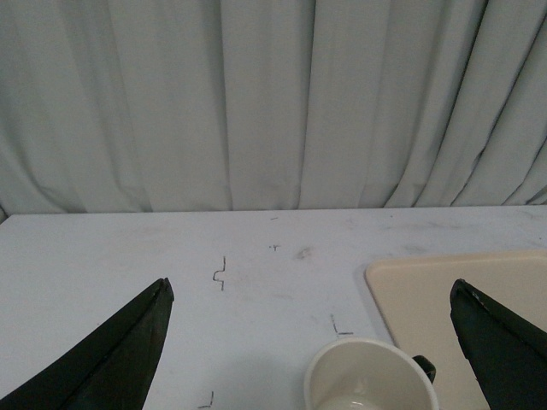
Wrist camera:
fingertips—the mug at (368, 375) distance? No need to be exact. Reply in plain English.
=> Approximately 10 inches.
